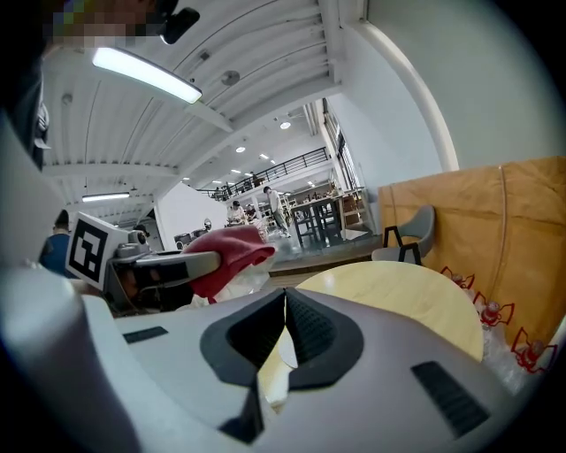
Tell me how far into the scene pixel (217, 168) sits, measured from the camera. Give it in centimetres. Looking through the camera, pixel (217, 168) is about 448.3 cm away.
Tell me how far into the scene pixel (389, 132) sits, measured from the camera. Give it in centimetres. Looking through the camera, pixel (389, 132) is about 98.3 cm away.
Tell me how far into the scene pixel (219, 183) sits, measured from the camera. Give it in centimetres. Looking through the camera, pixel (219, 183) is about 501.6 cm away.
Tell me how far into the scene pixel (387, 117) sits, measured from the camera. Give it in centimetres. Looking through the camera, pixel (387, 117) is about 89.1 cm away.
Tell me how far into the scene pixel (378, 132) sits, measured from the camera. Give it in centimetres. Looking through the camera, pixel (378, 132) is about 118.9 cm away.
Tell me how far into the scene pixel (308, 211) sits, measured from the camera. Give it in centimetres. Looking through the camera, pixel (308, 211) is about 254.0 cm away.
